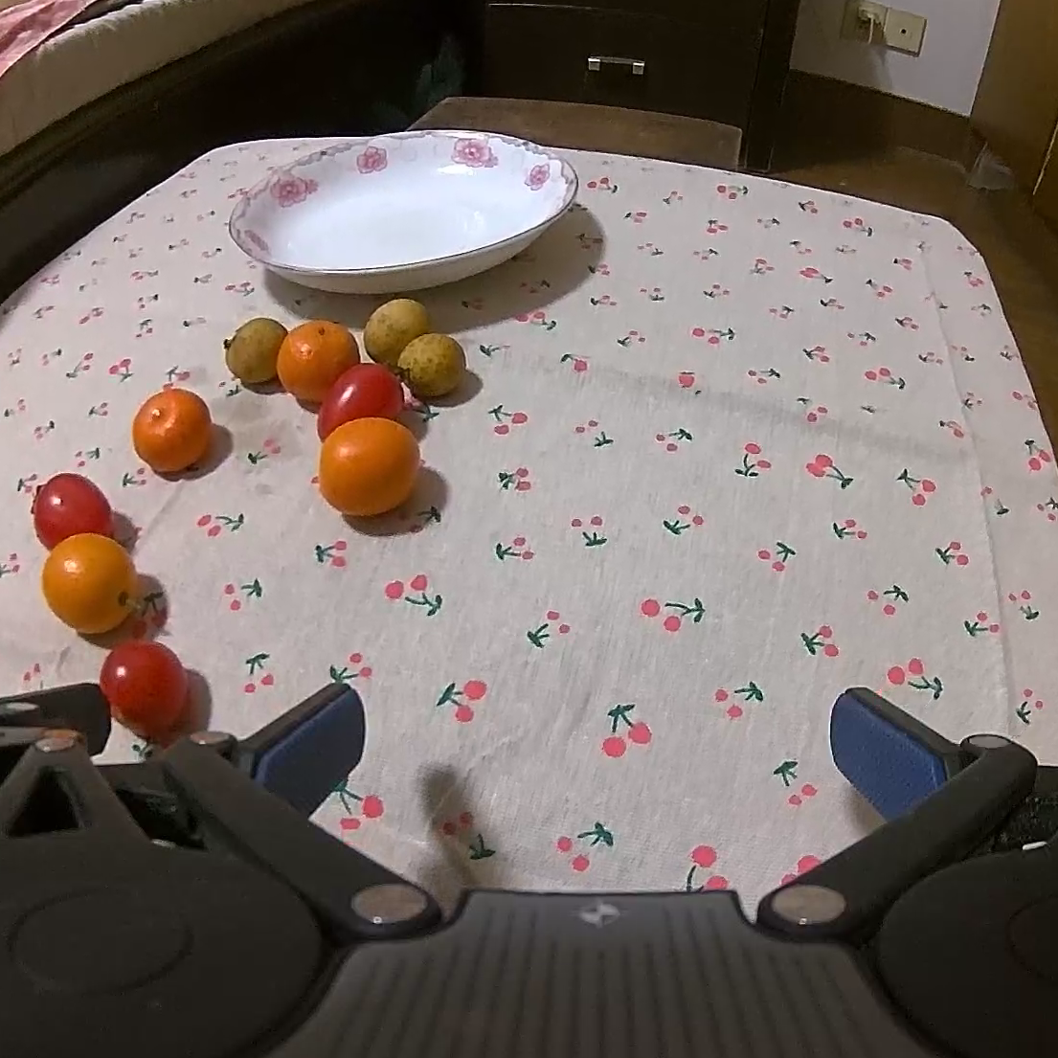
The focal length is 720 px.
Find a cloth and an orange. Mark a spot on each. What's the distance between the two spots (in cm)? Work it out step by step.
Cloth: at (742, 469), depth ≈ 26.2 cm
Orange: at (370, 461), depth ≈ 22.0 cm
Gap across the image ≈ 12.7 cm
Depth gap = 26.2 - 22.0 = 4.2 cm
Total distance = √(gap across the image² + depth gap²) = √(12.7² + 4.2²) = 13.4 cm
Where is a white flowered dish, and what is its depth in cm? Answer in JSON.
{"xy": [412, 210], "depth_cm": 37.6}
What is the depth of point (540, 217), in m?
0.352
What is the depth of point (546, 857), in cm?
16.9
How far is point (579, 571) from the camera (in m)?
0.229
